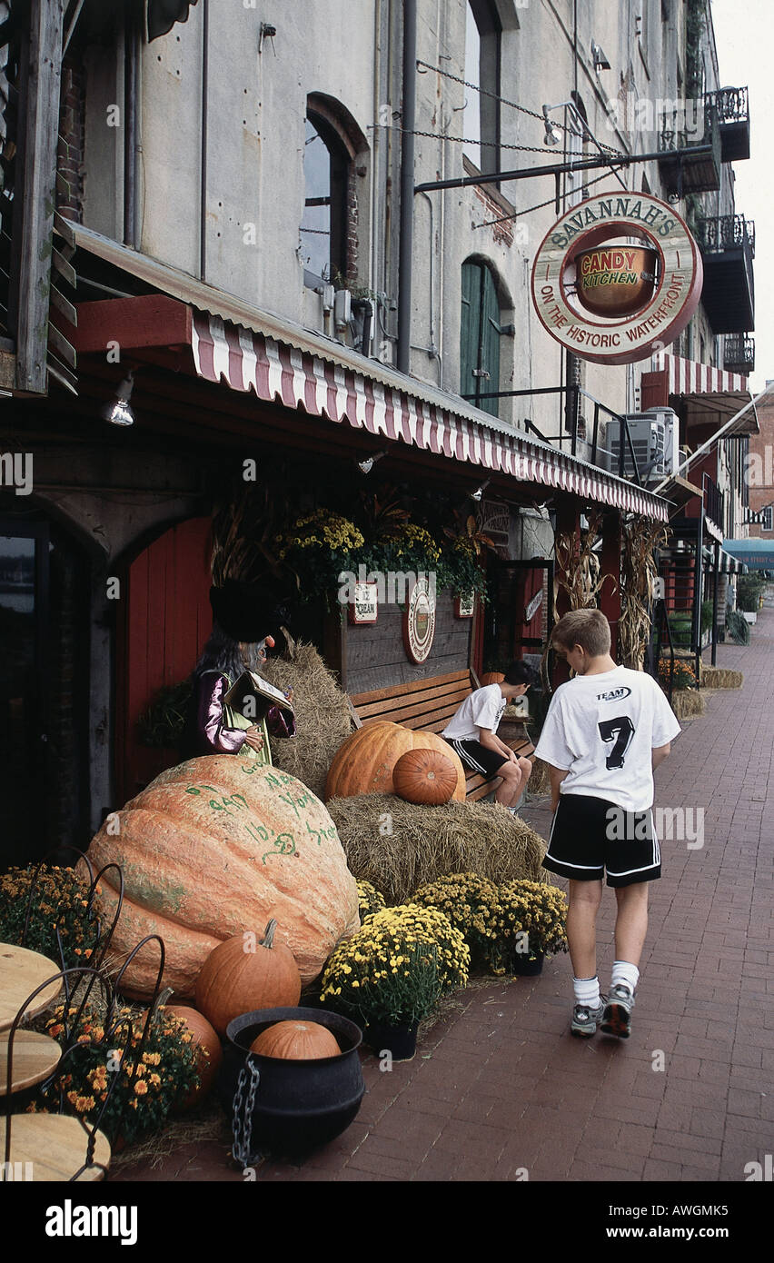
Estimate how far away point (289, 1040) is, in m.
3.709
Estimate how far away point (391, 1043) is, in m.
4.430
